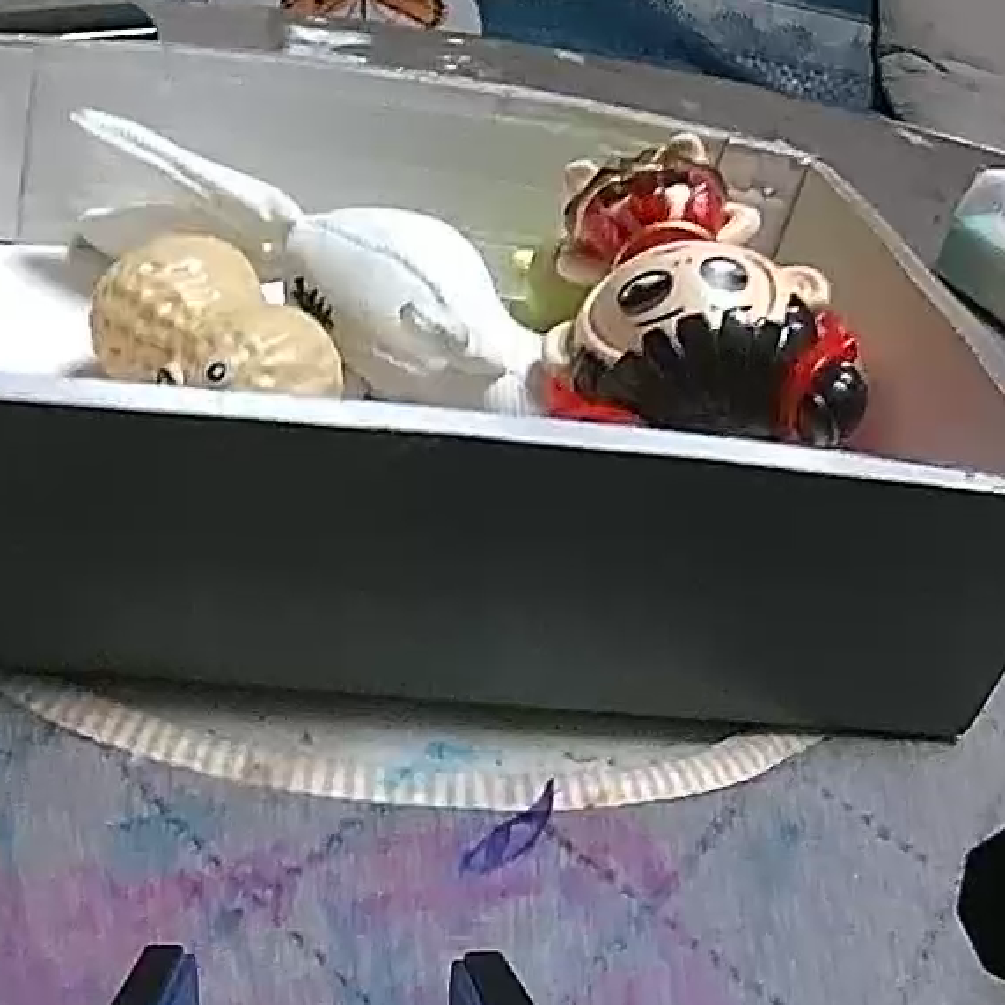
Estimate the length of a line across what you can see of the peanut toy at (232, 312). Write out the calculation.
True size ≈ 5.5 cm
Opposite edges: (92, 298), (318, 322)
Apparent size = √((318 - 92)² + (322 - 298)²) = 227 px
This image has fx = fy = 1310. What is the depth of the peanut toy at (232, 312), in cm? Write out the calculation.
Depth = focal length · true size / apparent size = 1310 · 5.5 / 227 = 31.7 cm
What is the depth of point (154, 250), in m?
0.30
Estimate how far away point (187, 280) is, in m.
0.30
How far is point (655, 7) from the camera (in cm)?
172.4
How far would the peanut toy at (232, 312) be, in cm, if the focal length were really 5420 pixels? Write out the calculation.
Depth = focal length · true size / apparent size = 5420 · 5.5 / 227 = 131.3 cm
